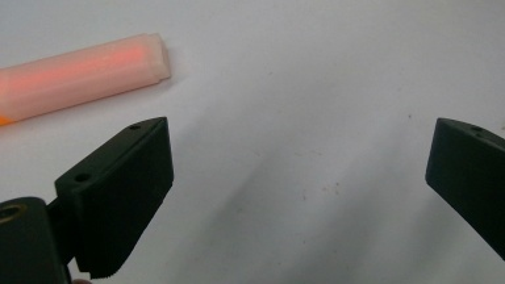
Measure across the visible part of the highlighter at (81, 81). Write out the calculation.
Real size ≈ 2.6 cm
Opposite edges: (74, 51), (87, 101)
Apparent size = √((87 − 74)² + (101 − 51)²) = 52 px
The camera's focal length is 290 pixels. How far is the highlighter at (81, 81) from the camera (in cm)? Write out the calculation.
Distance = focal length × real size / apparent size = 290 × 2.6 / 52 = 14.5 cm
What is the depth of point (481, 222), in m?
0.07
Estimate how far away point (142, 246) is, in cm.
11.9
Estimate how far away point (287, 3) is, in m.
0.17
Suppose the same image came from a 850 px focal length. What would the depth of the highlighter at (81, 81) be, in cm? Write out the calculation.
Distance = focal length × real size / apparent size = 850 × 2.6 / 52 = 42.5 cm
